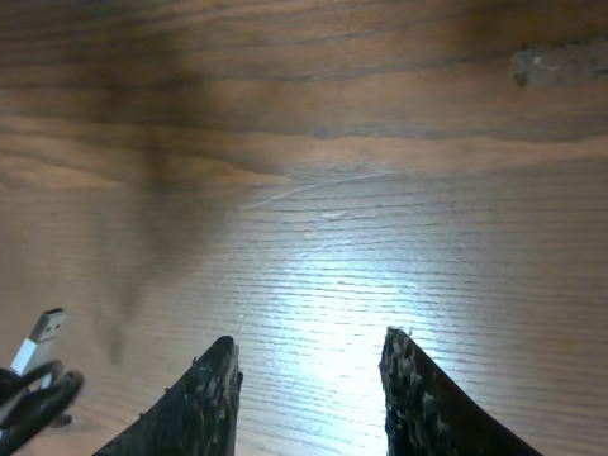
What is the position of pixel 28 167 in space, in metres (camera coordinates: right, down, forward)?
(-0.174, -0.038, 0.256)

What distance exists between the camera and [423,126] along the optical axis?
0.18 meters

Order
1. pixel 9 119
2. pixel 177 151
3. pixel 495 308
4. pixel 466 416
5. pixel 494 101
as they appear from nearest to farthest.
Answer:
pixel 466 416, pixel 494 101, pixel 495 308, pixel 177 151, pixel 9 119

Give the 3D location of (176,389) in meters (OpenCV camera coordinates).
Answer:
(-0.021, 0.027, 0.069)

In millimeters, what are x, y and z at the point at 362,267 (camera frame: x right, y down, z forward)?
(29, 20, 207)

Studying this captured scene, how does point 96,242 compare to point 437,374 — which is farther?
point 96,242

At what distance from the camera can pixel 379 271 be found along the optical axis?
20.5 centimetres

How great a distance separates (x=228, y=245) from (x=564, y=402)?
0.18 meters

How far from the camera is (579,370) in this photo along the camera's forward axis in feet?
0.62

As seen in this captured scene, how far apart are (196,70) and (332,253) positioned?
11.5 centimetres

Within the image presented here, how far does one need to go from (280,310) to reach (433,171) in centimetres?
11.0

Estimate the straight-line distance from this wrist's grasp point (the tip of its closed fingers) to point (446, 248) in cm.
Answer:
12.0

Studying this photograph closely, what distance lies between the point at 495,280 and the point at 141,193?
7.58 inches

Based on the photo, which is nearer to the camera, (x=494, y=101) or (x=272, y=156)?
(x=494, y=101)

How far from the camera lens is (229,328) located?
0.24 metres

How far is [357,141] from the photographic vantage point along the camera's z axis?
0.624ft

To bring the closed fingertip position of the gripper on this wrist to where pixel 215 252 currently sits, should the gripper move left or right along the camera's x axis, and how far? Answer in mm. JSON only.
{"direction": "left", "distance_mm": 48}

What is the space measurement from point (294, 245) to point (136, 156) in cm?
10.3

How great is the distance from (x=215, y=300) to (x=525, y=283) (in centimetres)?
16.2

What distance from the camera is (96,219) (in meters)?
0.25

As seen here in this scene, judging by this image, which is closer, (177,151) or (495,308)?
(495,308)

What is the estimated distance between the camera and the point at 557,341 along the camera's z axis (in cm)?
18.8

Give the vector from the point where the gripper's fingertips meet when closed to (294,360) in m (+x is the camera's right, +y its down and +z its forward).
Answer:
(-0.004, 0.041, 0.140)

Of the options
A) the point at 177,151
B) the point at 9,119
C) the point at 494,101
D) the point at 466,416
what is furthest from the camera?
the point at 9,119

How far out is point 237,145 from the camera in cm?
20.9

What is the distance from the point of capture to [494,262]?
0.613ft

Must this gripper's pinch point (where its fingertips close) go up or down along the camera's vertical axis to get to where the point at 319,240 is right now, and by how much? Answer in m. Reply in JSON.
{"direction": "up", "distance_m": 0.028}
